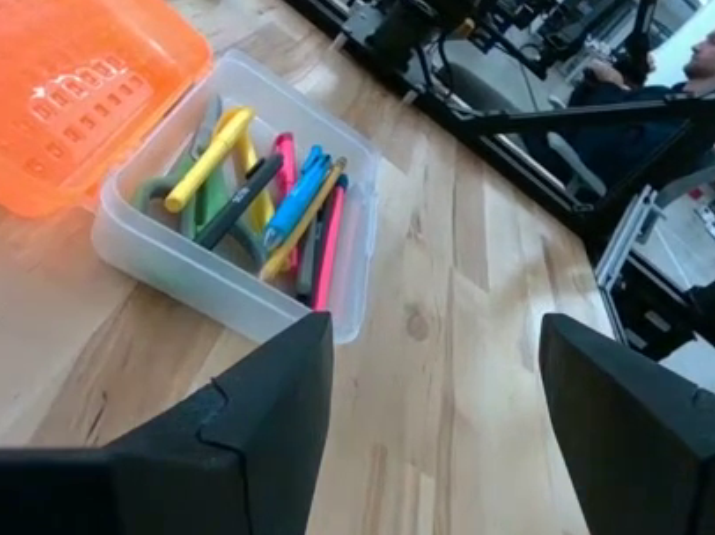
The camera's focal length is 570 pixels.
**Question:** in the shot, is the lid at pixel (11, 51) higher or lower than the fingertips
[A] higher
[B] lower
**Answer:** A

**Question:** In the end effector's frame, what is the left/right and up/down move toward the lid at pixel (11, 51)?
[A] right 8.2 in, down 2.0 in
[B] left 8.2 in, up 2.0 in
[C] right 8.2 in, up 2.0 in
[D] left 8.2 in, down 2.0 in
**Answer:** B

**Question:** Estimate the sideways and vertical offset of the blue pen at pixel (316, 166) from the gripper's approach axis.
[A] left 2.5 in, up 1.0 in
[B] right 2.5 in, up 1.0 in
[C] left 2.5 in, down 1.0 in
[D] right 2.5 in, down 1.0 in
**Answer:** C

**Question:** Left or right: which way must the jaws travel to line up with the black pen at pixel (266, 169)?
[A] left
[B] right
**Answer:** A

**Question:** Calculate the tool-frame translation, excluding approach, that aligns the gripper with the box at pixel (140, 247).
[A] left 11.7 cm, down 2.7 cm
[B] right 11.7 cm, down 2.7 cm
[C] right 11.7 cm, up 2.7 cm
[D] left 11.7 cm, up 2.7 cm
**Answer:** A

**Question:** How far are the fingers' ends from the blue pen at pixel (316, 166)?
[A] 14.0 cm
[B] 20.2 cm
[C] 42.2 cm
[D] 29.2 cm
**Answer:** D

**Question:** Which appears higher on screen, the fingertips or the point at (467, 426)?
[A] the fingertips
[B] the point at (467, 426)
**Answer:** A

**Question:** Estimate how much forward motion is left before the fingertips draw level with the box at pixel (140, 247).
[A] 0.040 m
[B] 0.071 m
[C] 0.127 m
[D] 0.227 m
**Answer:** C

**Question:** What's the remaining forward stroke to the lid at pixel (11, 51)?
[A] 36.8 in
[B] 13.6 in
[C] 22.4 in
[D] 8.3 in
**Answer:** D

